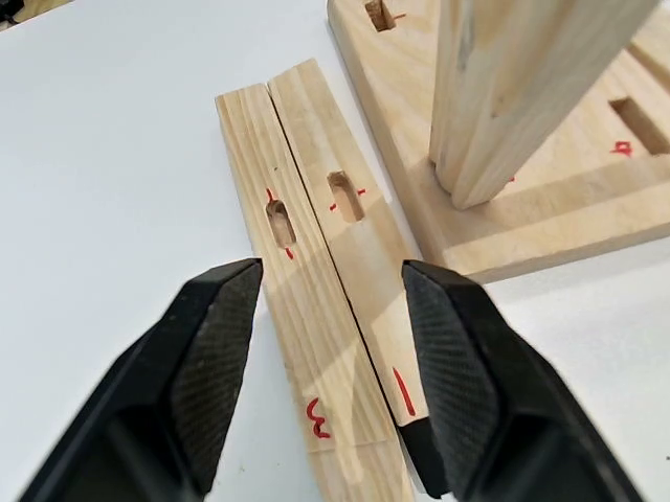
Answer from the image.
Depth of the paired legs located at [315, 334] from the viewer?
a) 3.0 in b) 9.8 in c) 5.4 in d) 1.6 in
c) 5.4 in
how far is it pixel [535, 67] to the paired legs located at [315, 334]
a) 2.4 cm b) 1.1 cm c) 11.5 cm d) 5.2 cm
c) 11.5 cm
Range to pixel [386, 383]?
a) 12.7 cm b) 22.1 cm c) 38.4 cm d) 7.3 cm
a) 12.7 cm
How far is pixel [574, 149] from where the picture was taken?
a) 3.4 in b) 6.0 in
b) 6.0 in
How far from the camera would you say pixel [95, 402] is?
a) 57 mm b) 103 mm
a) 57 mm
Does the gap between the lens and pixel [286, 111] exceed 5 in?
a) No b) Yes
b) Yes
